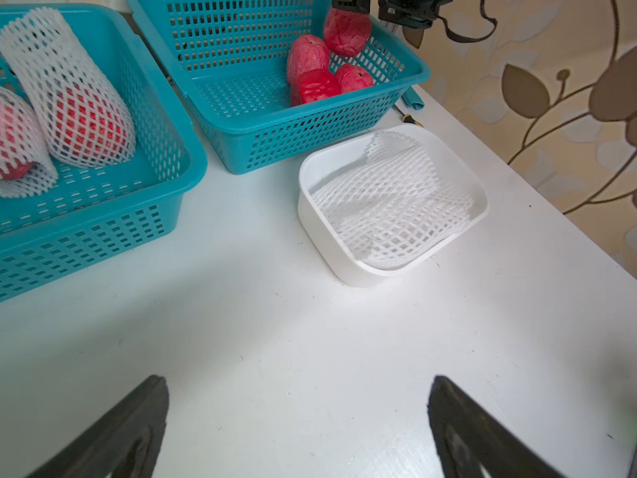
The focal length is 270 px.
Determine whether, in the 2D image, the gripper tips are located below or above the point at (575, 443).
above
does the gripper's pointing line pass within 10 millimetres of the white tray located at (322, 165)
no
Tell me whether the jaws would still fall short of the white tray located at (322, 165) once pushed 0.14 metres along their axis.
yes
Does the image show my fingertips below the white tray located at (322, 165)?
yes
